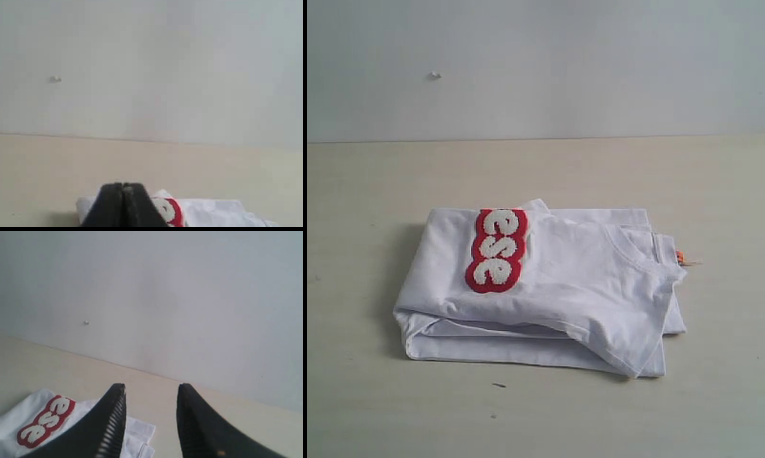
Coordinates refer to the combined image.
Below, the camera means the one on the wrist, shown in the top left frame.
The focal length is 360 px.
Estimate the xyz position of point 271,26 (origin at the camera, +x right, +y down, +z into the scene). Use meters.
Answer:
(0.245, -0.180, 0.772)

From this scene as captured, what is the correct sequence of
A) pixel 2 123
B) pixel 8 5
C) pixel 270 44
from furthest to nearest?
1. pixel 270 44
2. pixel 2 123
3. pixel 8 5

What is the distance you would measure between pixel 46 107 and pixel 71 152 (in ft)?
0.329

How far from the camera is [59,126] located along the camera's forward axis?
714 millimetres

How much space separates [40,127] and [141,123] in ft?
0.709

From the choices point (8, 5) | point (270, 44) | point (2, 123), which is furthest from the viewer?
point (270, 44)

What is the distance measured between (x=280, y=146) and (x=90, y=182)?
583 millimetres

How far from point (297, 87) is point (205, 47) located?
293 millimetres

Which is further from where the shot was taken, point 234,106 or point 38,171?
point 234,106

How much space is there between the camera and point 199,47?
73.7 centimetres

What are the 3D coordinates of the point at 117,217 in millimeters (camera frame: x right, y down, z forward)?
(-9, 27, 92)

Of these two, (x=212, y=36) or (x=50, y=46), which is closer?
(x=50, y=46)

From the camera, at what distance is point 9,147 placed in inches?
25.35

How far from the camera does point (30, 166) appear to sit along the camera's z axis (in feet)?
1.999

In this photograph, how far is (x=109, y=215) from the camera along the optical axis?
0.092 m

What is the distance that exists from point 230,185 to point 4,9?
0.531 metres

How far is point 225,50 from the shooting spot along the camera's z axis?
764mm

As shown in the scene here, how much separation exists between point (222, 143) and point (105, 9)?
1.501 ft

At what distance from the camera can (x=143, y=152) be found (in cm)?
76.6

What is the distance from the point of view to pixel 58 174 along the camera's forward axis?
0.615 meters

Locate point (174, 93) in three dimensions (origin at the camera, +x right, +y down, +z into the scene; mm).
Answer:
(49, -43, 775)

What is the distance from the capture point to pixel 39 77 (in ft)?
2.118

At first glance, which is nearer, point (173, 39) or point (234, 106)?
point (173, 39)
